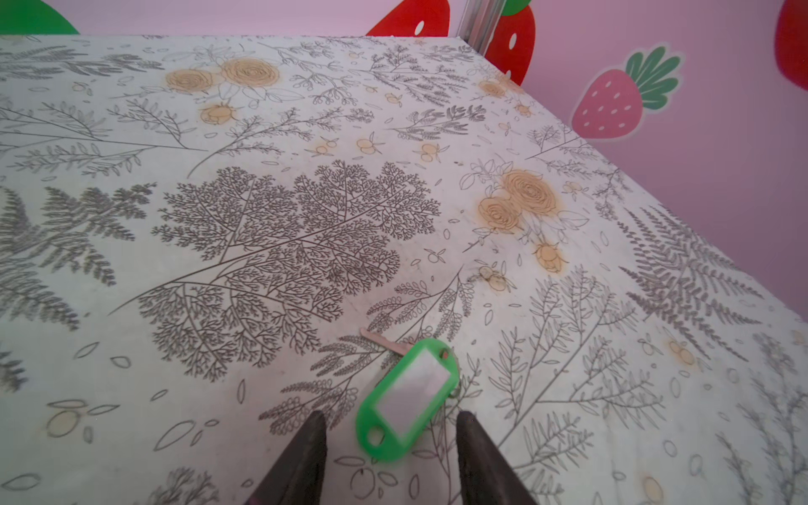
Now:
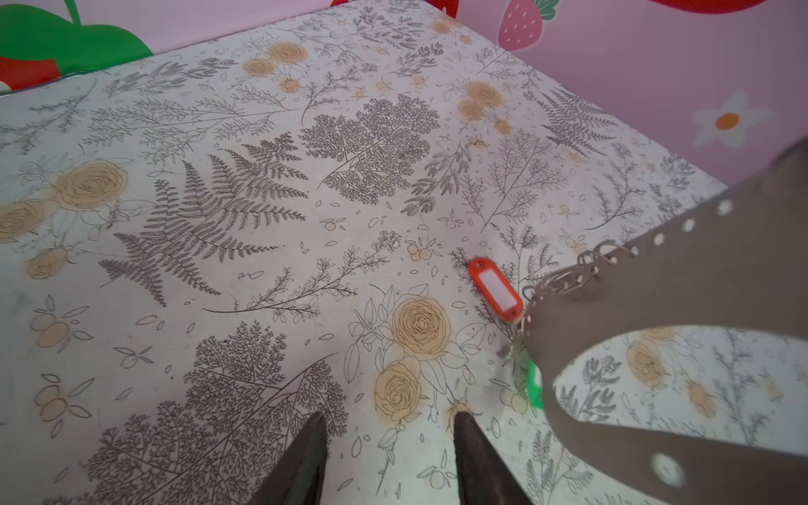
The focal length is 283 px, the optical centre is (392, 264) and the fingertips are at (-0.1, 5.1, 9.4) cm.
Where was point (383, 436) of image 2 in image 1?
out of view
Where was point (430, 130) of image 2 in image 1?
[414, 234]
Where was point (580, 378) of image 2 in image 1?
out of view
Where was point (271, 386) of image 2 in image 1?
out of view
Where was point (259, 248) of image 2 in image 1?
out of view
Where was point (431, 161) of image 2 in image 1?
[388, 298]
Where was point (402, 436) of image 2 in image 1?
out of view
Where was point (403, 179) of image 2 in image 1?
[311, 327]
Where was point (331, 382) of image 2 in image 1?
out of view
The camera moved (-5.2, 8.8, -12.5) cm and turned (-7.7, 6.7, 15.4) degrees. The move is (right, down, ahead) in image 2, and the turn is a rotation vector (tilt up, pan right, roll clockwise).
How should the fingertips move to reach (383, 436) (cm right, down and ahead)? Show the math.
Match in image 1: out of view, so can't triangulate
Depth ≈ 15.1 cm
Right of the camera ≈ -0.5 cm
Down from the camera ≈ 8.5 cm
Offset = (right, down, depth) − fingertips = (-0.5, 8.5, 15.1) − (-0.1, 5.1, 9.4) = (-0.4, 3.4, 5.7) cm
If I closed now, would that point be between the fingertips? no
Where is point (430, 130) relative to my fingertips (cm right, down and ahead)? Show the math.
Match in image 1: (414, 234)
Lens distortion: small, but non-square pixels can throw off triangulation
Depth ≈ 28.1 cm
Right of the camera ≈ 3.8 cm
Down from the camera ≈ -12.5 cm
Offset = (right, down, depth) − fingertips = (3.8, -12.5, 28.1) − (-0.1, 5.1, 9.4) = (3.9, -17.6, 18.7) cm
If I closed now, would that point be between the fingertips? no
